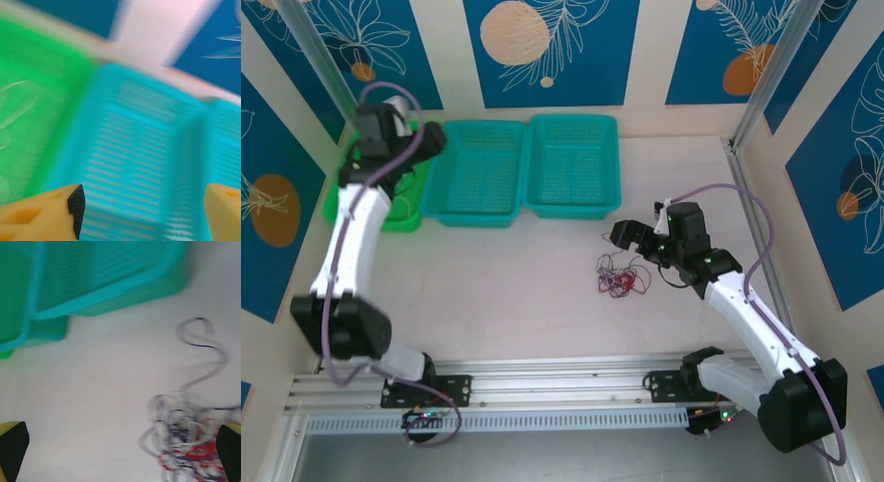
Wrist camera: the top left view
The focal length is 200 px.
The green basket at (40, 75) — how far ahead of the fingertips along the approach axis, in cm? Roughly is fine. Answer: 36 cm or so.
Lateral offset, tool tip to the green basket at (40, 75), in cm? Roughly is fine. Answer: Roughly 22 cm to the left for the green basket at (40, 75).
